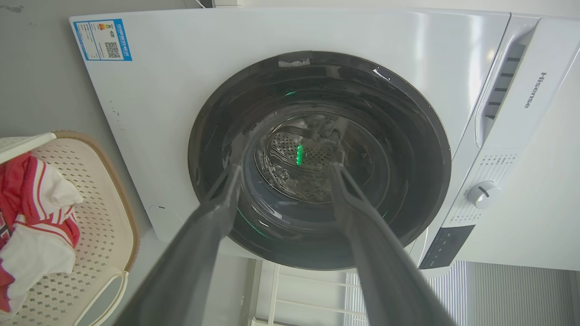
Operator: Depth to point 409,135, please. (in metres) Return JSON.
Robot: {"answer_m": 0.361}
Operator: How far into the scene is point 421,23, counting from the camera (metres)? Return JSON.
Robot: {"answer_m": 0.298}
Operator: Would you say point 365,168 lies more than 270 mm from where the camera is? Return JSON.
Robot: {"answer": true}
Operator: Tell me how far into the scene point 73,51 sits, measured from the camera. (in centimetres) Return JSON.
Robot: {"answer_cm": 42.1}
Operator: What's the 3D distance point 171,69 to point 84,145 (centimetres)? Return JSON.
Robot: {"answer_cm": 18.6}
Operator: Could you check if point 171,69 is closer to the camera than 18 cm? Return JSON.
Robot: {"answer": false}
